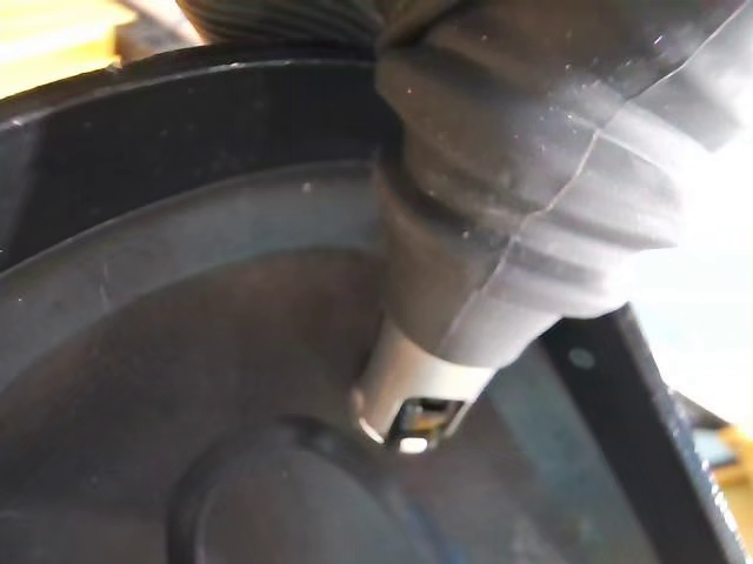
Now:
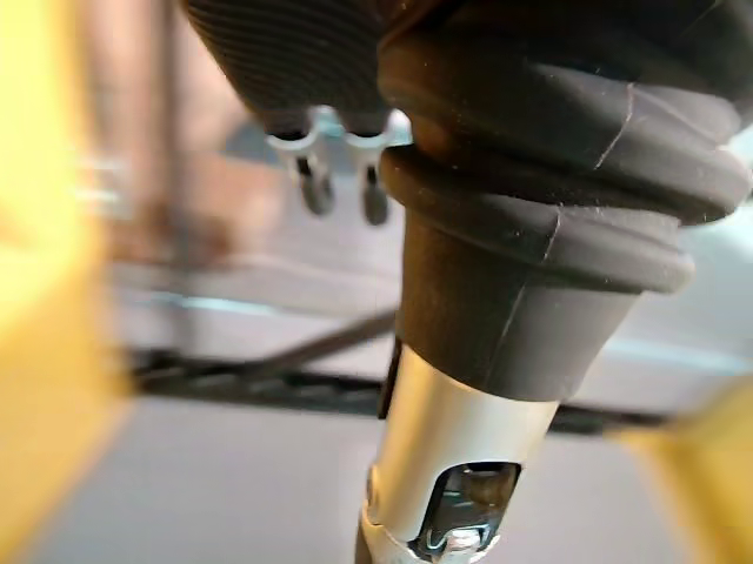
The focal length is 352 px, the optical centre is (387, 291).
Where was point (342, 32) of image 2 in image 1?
moved
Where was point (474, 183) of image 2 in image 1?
on the gripper
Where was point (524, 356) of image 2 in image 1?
on the gripper
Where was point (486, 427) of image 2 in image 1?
on the gripper
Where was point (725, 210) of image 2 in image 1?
on the gripper
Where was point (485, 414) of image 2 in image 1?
on the gripper
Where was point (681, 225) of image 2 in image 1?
on the gripper
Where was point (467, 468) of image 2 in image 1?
on the gripper
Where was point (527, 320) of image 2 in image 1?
on the gripper
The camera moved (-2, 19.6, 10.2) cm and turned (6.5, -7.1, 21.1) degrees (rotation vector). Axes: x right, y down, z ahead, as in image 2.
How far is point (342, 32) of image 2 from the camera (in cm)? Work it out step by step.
Match in image 1: it moved, so can't triangulate
Depth ~ 8.0 cm
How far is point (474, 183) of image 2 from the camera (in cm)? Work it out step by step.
Match in image 1: it moves with the camera, so can't triangulate
Depth ~ 6.0 cm
